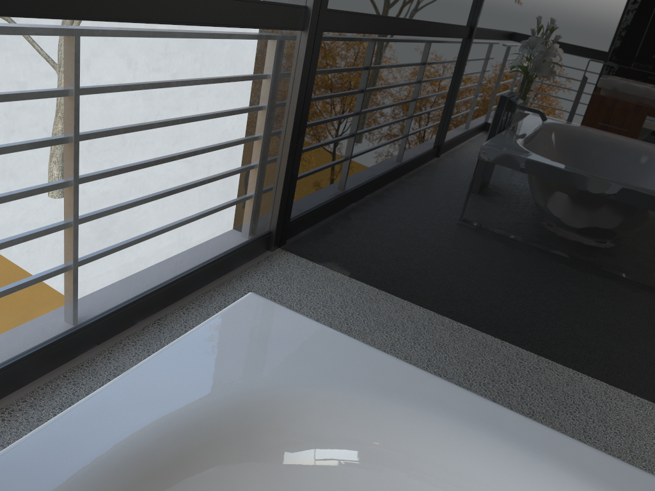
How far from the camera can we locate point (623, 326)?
2.09 m

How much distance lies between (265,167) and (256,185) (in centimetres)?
26

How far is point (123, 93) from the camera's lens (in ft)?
10.1

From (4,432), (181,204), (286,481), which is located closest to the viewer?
(286,481)

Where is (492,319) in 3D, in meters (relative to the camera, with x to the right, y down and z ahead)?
(0.67, 0.33, 2.32)

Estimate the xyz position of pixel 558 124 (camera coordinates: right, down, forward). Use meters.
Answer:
(0.81, -0.41, 1.99)

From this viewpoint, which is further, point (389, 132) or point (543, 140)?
point (389, 132)

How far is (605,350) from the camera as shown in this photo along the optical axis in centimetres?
215

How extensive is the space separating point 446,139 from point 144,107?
1.83 metres

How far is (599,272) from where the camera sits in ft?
6.81

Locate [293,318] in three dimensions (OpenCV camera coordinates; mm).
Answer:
(-74, 172, 1250)

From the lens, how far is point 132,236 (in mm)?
3224

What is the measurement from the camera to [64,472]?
79 centimetres

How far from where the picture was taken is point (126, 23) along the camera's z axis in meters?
2.98

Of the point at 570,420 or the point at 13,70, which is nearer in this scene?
the point at 570,420

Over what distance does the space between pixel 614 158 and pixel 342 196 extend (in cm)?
106

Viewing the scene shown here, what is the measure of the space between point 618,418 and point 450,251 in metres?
0.84

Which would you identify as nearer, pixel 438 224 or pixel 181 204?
pixel 438 224

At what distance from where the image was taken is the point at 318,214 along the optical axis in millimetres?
2556

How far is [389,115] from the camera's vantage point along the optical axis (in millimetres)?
2269

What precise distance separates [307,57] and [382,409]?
1668 mm

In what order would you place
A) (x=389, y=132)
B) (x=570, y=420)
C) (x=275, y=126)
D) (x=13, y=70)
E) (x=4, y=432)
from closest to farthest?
(x=4, y=432) → (x=570, y=420) → (x=389, y=132) → (x=13, y=70) → (x=275, y=126)

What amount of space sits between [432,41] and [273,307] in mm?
1325
